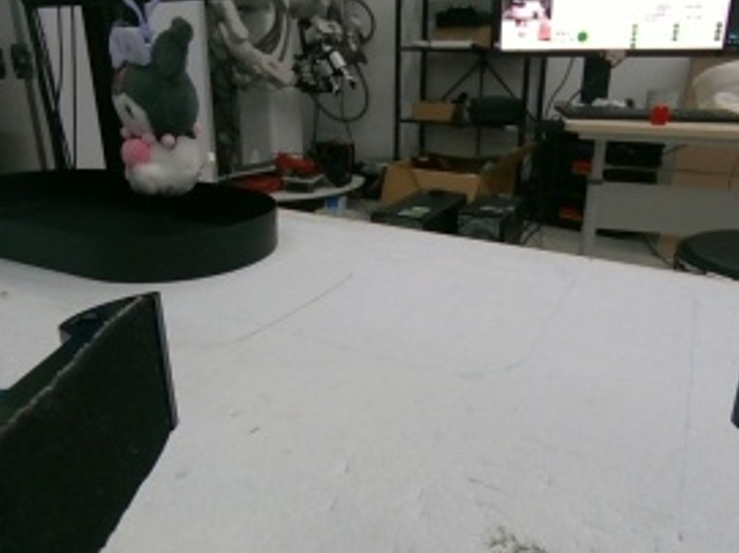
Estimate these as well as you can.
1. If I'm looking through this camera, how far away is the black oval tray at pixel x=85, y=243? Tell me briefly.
372 mm or so.
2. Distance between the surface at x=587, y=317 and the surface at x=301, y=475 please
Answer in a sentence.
I'd say 193 mm.
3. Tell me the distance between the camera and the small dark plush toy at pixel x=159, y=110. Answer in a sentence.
I'd estimate 429 mm.
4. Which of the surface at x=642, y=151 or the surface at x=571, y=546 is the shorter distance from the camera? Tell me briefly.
The surface at x=571, y=546, by the look of it.
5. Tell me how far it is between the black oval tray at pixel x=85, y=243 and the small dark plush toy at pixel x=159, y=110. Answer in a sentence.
I'd say 116 mm.
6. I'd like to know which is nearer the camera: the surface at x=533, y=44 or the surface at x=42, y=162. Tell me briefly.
Closer: the surface at x=533, y=44
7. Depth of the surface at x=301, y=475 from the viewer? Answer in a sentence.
The camera is 202 mm from the surface at x=301, y=475.
